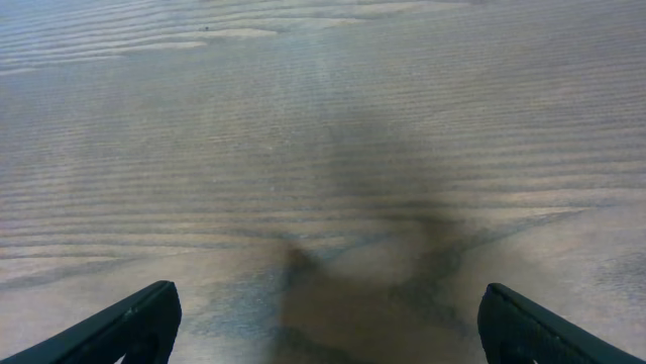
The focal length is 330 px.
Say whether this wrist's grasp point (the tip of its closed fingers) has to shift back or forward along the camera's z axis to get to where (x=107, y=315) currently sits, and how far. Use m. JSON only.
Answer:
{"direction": "back", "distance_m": 0.024}

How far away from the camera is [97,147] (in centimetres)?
23.7

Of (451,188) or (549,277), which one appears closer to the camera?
(549,277)

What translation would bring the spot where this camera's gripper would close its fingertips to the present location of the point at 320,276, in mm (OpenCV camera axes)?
(-2, 17, 81)

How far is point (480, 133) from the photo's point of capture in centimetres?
20.5

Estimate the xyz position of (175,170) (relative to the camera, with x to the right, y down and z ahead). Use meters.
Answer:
(-0.101, -0.008, 0.219)

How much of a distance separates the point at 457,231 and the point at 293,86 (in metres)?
0.150

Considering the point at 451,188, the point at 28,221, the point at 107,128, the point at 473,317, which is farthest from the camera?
the point at 107,128

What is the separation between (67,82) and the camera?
27.4 centimetres

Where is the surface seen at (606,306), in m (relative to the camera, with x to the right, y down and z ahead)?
(0.133, 0.059, 0.154)

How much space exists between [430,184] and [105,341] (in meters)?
0.169

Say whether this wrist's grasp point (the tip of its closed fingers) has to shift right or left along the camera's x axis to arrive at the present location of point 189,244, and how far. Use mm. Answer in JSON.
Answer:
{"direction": "left", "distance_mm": 80}

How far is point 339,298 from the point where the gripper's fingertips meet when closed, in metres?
0.080

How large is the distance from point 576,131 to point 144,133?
11.30 inches

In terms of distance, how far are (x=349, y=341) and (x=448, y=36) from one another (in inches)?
8.71

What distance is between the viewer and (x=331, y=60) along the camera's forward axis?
249mm

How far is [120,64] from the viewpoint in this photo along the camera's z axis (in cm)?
27.6

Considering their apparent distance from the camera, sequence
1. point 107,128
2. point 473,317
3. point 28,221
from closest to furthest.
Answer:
point 473,317 → point 28,221 → point 107,128

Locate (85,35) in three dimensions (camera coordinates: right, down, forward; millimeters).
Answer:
(-223, -136, 300)

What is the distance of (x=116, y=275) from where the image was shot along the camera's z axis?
0.190 meters

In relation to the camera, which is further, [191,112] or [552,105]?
[191,112]

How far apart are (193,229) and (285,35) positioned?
0.170 meters

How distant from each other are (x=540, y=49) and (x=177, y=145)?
26.6 centimetres

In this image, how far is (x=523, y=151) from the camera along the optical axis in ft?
0.642

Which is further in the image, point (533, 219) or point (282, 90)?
point (282, 90)

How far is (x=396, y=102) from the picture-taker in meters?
0.223

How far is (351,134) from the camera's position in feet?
0.707
